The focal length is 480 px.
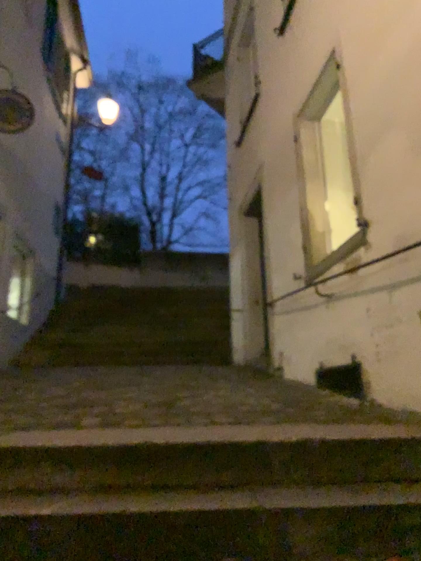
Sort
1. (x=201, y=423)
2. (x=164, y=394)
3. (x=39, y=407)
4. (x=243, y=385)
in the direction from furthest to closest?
1. (x=243, y=385)
2. (x=164, y=394)
3. (x=39, y=407)
4. (x=201, y=423)

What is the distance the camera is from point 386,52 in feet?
9.11

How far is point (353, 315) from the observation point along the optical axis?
3.10 m

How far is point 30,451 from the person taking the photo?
1.71m

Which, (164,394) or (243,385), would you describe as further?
(243,385)

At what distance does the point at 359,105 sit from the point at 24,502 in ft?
9.54

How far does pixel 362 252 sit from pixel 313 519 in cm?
193

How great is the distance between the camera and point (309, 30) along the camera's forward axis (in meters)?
4.14

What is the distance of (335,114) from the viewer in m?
4.18

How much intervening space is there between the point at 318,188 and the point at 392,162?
164 centimetres

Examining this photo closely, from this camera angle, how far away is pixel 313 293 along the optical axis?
12.6ft

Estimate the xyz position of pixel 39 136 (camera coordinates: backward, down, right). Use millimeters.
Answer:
(-3463, -1011, -1240)

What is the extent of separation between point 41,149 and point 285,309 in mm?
2591

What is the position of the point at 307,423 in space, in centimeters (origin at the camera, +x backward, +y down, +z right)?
(-211, 66, 43)

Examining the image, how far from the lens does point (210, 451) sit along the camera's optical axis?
1753 mm

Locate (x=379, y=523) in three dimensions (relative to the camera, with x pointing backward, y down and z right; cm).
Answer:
(-148, 78, 53)

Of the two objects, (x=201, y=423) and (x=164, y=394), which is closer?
(x=201, y=423)

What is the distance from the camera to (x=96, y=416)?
2299mm

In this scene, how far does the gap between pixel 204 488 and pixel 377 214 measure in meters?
1.92

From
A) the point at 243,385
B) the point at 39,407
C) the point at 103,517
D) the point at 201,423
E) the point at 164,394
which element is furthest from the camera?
the point at 243,385

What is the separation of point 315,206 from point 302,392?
5.88 ft

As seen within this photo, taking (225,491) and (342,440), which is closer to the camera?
(225,491)

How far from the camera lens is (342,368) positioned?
3.22 metres
